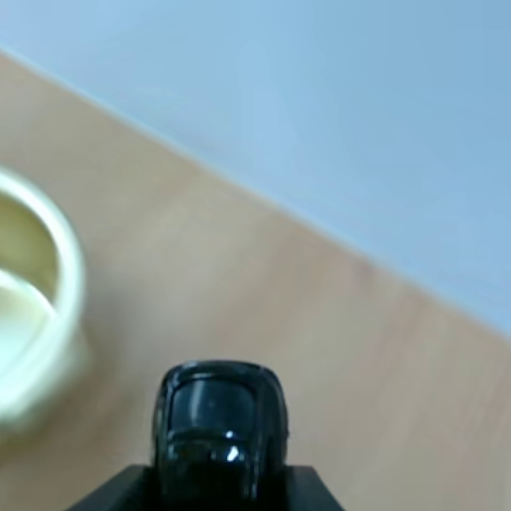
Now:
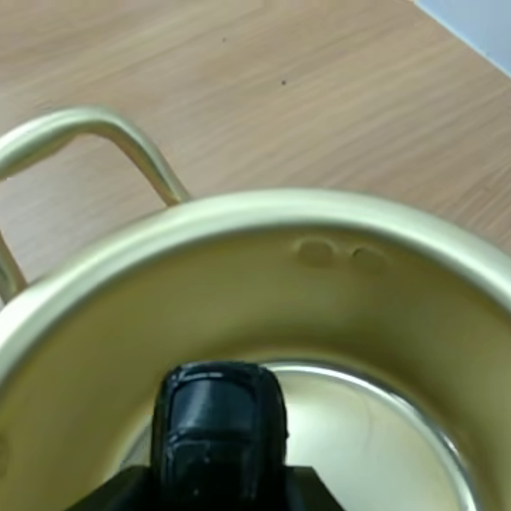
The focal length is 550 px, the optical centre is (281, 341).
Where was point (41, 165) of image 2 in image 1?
out of view
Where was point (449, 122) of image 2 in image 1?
[28, 118]
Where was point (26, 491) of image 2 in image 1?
out of view
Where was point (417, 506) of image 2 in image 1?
[20, 322]
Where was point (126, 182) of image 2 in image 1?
out of view
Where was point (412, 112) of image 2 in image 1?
[3, 115]
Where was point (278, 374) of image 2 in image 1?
out of view
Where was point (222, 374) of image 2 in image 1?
on the gripper
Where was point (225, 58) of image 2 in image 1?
out of view
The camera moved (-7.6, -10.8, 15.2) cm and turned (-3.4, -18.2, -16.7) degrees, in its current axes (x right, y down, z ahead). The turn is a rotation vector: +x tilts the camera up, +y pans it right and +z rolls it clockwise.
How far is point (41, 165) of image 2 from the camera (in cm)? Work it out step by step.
Match in image 1: out of view, so can't triangulate
Depth ≈ 24.9 cm
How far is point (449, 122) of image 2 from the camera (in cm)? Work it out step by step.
Match in image 1: (28, 118)
Lens distortion: small
Corrected for the turn = (28, 118) rotated by (3.4, 18.2, 16.7) degrees = (286, 60)
Disparity in x = 286 - 449 = -163 px
Pixels from centre = 286 - 281 = 5 px
Depth = (focal length * move right - pixels from centre * move ahead) / disparity = (550 * (-7.6) - 5 * 15.2) / (-163) = (-4180 - 76) / (-163) = -4256 / (-163) = 26.1 cm
